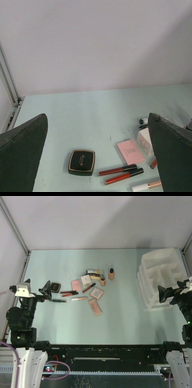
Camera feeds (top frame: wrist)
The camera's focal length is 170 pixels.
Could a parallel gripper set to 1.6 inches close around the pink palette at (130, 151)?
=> No
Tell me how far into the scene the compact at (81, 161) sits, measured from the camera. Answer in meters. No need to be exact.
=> I'd estimate 0.45 meters.
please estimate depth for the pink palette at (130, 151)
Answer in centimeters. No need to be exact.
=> 48 centimeters, roughly.
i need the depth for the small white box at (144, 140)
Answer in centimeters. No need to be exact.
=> Roughly 48 centimeters from the viewpoint.
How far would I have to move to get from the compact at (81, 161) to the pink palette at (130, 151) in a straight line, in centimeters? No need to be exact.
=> About 14 centimeters apart.
